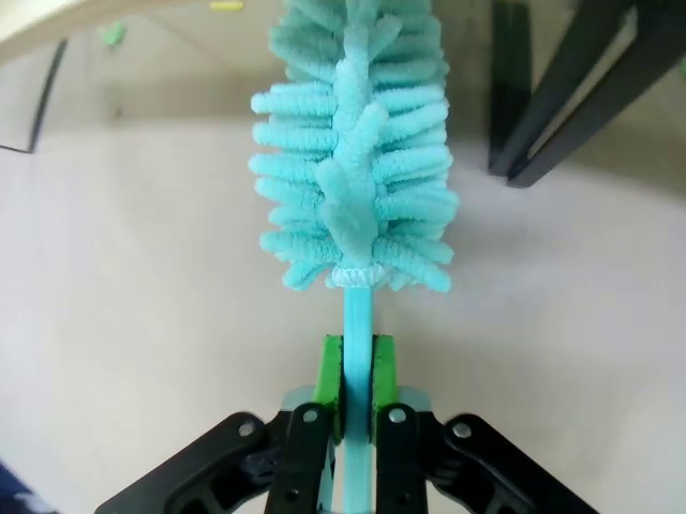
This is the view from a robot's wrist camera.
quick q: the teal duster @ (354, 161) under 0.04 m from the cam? No
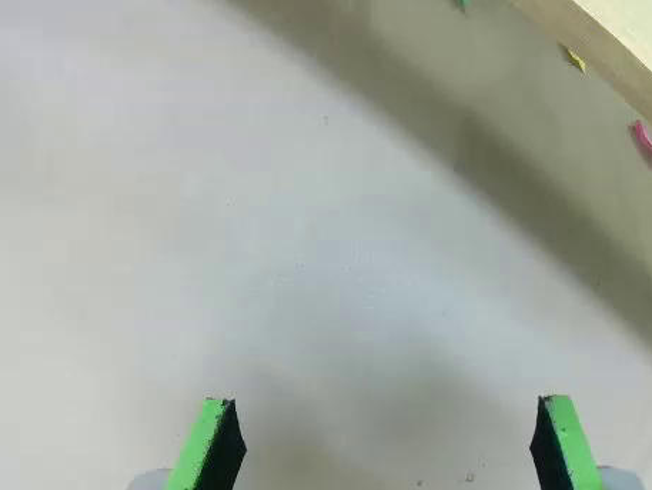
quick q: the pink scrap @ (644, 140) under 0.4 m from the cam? Yes
